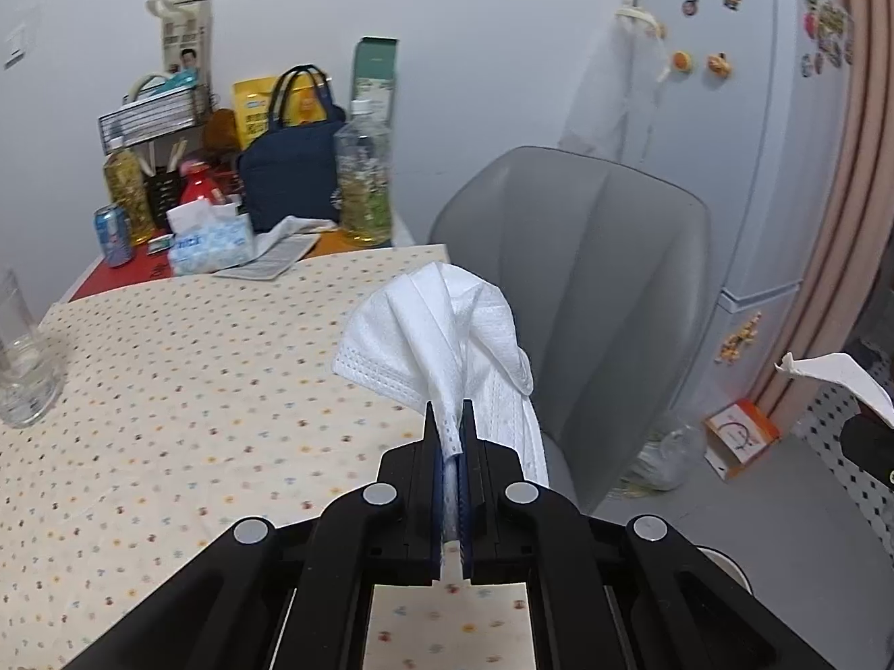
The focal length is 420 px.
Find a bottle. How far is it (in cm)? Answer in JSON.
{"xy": [364, 156], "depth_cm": 58.7}
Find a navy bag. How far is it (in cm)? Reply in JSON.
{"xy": [289, 168], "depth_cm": 64.4}
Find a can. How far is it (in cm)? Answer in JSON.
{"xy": [113, 225], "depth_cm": 57.3}
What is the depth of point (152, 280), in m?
0.577
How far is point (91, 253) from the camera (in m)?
0.862
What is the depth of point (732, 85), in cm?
68.6
